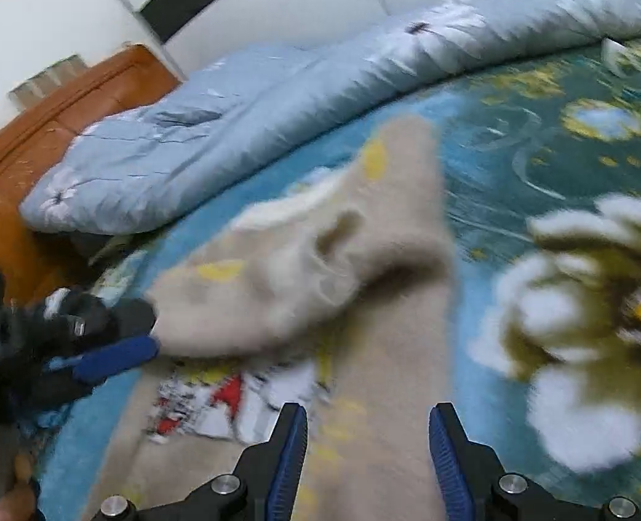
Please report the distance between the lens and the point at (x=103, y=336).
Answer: 6.7 inches
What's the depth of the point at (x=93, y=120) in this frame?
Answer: 45.6 inches
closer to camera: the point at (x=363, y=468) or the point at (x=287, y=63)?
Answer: The point at (x=363, y=468)
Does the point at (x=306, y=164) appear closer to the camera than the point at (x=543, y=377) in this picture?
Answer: No
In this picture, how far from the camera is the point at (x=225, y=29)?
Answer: 62.3 inches
